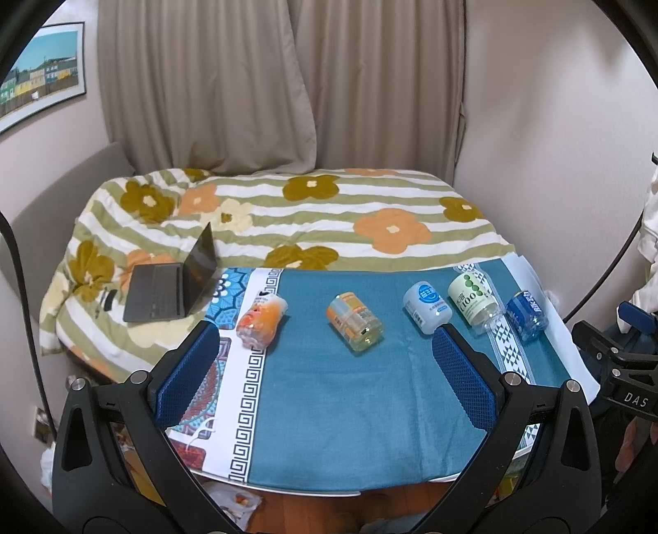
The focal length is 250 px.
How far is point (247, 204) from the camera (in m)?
1.098
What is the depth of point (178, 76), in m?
0.991
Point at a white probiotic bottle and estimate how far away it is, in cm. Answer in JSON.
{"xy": [426, 307], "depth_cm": 38.9}
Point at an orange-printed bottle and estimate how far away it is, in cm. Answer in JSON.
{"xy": [348, 314], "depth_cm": 38.3}
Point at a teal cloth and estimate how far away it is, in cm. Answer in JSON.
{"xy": [344, 421], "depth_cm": 30.1}
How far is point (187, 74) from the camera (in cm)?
99.0
